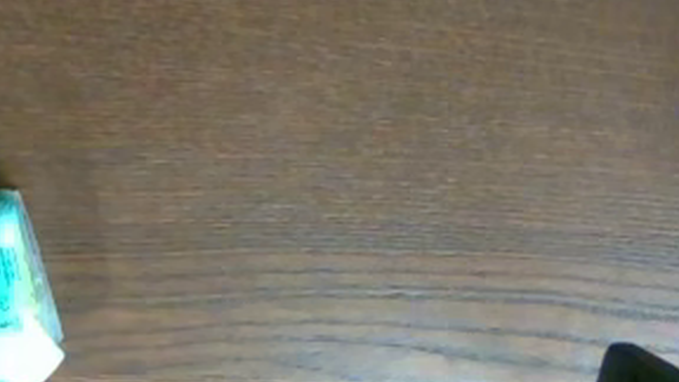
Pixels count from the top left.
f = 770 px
Prompt: Find the distance between point [95, 319] and the camera. Report lengths in millimetres. Answer in a sentence.
Response: Point [95, 319] is at a depth of 228 millimetres.

Prompt: Find the depth of point [295, 333]. Report lengths in millimetres. Answer in a sentence.
Response: Measured from the camera, point [295, 333] is 248 millimetres away.

Prompt: Checking: how far is point [166, 173] from my camera right now in millimetres? Answer in a sentence.
Response: The depth of point [166, 173] is 226 millimetres.

Prompt: how far away is point [126, 244] from the camera in this shot
Report lengths in millimetres. Answer in a sentence.
Response: Along the camera's viewing axis, point [126, 244] is 227 millimetres out.

Prompt: Distance of point [522, 239] from camera < 480 millimetres?
Response: yes

Prompt: How much distance lies between point [368, 107] and point [126, 244], point to point in millimetres? Answer in a sentence.
Response: The Euclidean distance from point [368, 107] to point [126, 244] measures 86 millimetres.

Prompt: Quick one: depth of point [192, 286] in millimetres? Answer in a sentence.
Response: The z-distance from the camera to point [192, 286] is 235 millimetres.

